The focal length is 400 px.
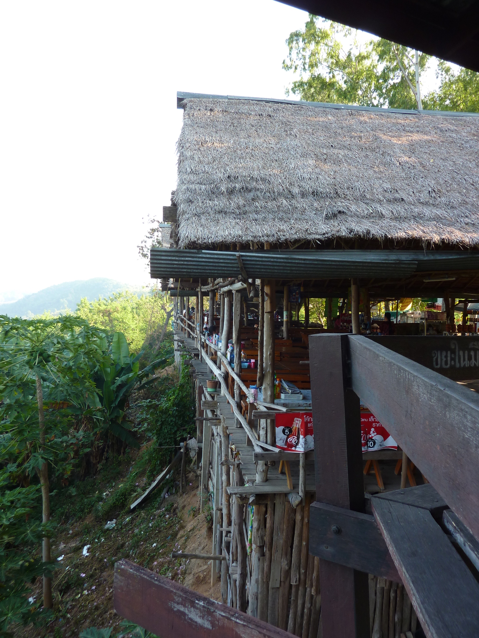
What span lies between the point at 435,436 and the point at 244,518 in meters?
5.34

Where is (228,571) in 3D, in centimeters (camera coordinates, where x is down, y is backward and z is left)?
(387, -613, 16)

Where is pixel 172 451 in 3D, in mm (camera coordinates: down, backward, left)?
(3837, -11578, 1945)

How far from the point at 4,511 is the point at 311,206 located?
5.86 metres

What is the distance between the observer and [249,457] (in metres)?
4.71

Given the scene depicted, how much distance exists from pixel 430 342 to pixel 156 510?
10.3m

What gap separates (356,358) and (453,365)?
512mm

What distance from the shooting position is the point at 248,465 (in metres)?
4.61

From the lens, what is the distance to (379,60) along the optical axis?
59.0 feet

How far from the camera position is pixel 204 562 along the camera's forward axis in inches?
302

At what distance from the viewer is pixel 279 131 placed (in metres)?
6.94

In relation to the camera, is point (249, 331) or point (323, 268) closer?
point (323, 268)

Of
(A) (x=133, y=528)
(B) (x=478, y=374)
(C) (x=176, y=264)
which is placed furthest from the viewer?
(A) (x=133, y=528)

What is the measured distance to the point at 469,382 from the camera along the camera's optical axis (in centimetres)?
391

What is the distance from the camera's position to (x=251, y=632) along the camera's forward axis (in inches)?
40.3

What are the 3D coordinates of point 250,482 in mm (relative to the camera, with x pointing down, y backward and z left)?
(1789, -4371, -124)

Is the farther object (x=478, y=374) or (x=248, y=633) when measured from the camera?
(x=478, y=374)

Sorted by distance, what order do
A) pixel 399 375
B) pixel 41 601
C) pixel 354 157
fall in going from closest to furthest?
1. pixel 399 375
2. pixel 354 157
3. pixel 41 601

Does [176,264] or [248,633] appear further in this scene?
[176,264]

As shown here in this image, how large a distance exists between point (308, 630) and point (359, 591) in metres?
4.43

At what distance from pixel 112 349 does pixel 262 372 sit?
930 centimetres

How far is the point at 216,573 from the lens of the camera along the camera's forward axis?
694 centimetres

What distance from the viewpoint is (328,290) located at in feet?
31.7
